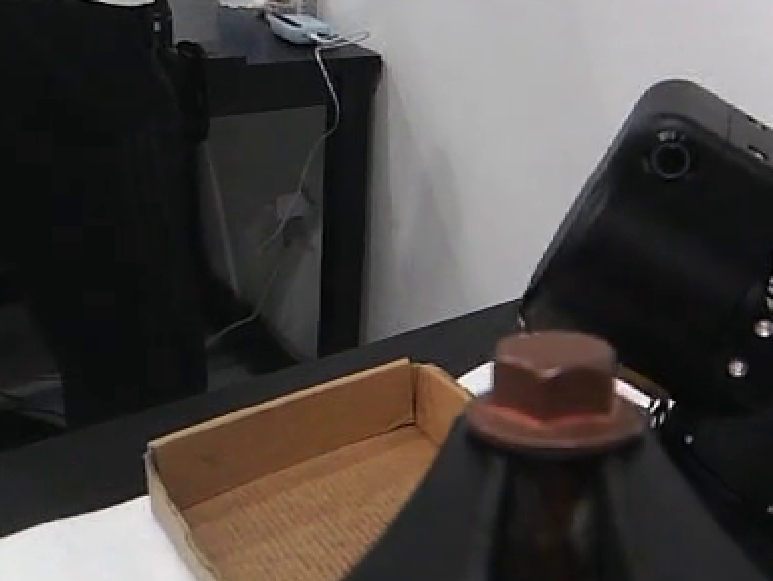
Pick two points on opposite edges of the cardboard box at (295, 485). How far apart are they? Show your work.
True size ≈ 16.7 cm
Opposite edges: (183, 560), (452, 381)
Apparent size = sqrt((452 - 183)^2 + (560 - 381)^2) = 323 px
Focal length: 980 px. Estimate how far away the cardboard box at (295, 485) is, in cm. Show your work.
Distance from the camera = focal length * true size / apparent size = 980 * 16.7 / 323 = 50.7 cm
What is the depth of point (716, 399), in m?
0.264
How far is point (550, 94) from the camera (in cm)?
116.9
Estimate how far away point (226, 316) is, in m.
2.067
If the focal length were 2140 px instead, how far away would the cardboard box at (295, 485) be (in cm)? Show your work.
Distance from the camera = focal length * true size / apparent size = 2140 * 16.7 / 323 = 110.6 cm
